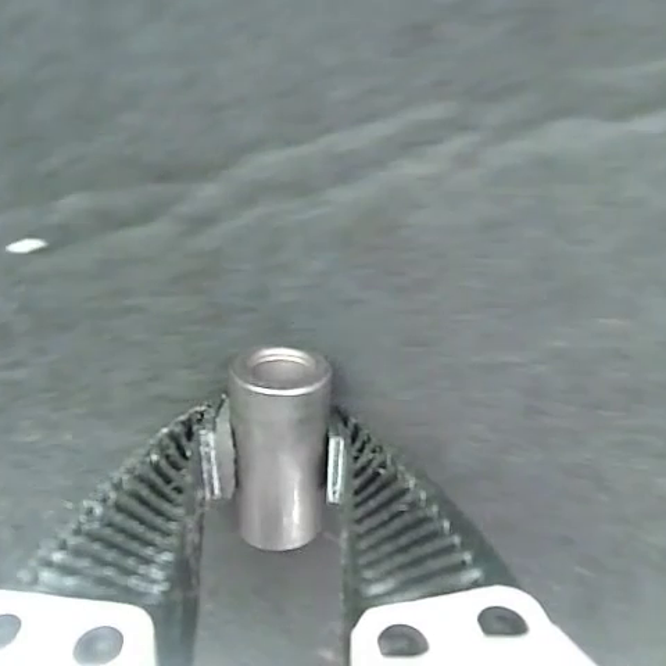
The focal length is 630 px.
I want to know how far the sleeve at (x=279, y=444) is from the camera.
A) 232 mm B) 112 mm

B) 112 mm

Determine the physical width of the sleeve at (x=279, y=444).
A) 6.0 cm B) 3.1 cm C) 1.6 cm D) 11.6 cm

C) 1.6 cm

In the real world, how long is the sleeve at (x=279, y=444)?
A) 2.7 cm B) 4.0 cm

B) 4.0 cm

